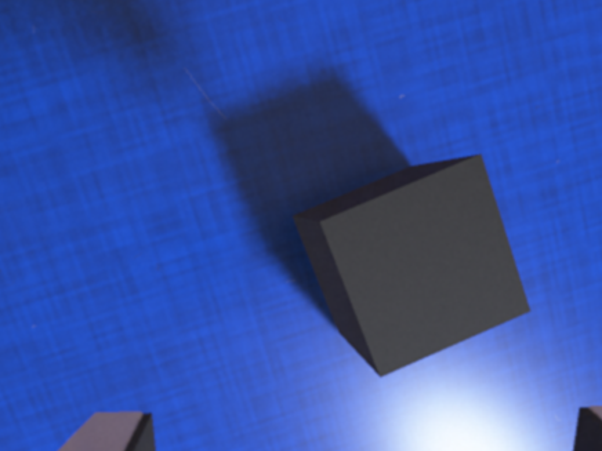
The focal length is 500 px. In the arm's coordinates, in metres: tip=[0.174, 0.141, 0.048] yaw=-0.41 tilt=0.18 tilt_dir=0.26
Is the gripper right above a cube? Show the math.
Cube: at (414, 262)
Where the gripper would land: (279, 306)
Error right in the picture ≈ 0.035 m
Error up in the picture ≈ 0.024 m
Picture right, in the arm's axes = (cos(yaw), sin(yaw)) = (cos(-0.41), sin(-0.41)) = (0.917, -0.399)
Picture up, in the arm's axes = (-sin(yaw), cos(yaw)) = (0.399, 0.917)
Move = error right × picture right + error up × picture up = 0.035 × (0.917, -0.399) + 0.024 × (0.399, 0.917) = (0.042, 0.008) m
New position = tip + move = (0.174, 0.141) + (0.042, 0.008) = (0.216, 0.149) m
Length of the move = √(0.042² + 0.008²) = 0.043 m
Lined up (within 0.02 m)? 0.043 ≥ 0.02, so no
